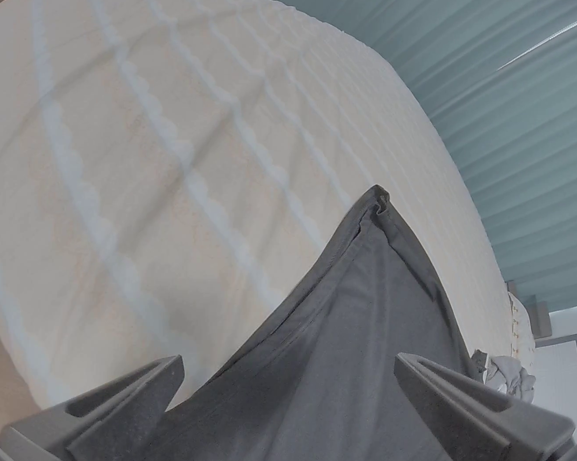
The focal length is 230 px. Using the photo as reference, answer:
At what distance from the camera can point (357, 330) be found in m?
0.201

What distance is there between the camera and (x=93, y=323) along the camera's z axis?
0.322ft

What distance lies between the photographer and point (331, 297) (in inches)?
7.75

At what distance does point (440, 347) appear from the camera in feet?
0.949

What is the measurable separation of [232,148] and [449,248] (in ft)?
1.678

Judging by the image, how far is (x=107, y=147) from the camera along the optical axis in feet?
0.430

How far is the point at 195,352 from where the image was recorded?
0.125 m

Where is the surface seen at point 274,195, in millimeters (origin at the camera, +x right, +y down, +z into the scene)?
(-12, -32, 206)

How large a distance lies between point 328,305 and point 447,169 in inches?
35.20

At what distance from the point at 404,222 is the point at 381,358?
0.653 ft

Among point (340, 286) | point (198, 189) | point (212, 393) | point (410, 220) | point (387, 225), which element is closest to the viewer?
point (212, 393)

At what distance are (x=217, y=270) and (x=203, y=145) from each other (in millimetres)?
103

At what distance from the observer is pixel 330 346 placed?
177mm

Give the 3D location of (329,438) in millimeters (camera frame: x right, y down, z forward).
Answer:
(34, 170, 142)

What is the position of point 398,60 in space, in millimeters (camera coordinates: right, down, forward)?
(688, -1081, 1175)

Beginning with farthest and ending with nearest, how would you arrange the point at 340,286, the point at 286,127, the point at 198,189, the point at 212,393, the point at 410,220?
the point at 410,220
the point at 286,127
the point at 340,286
the point at 198,189
the point at 212,393

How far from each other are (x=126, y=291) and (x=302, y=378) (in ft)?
0.448

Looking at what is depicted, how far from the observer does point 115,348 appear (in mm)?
100

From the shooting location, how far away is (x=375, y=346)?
0.208 metres

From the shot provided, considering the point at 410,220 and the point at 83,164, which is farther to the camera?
the point at 410,220

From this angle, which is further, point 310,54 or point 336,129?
point 310,54

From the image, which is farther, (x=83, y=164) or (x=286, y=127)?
(x=286, y=127)

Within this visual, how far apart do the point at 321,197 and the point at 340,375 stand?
176 millimetres
